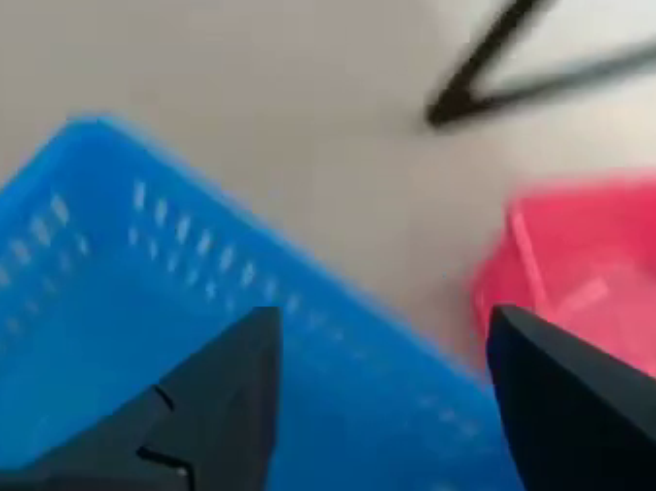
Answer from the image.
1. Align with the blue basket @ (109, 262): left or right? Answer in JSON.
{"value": "left"}
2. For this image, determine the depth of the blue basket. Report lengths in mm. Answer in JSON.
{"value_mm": 191}
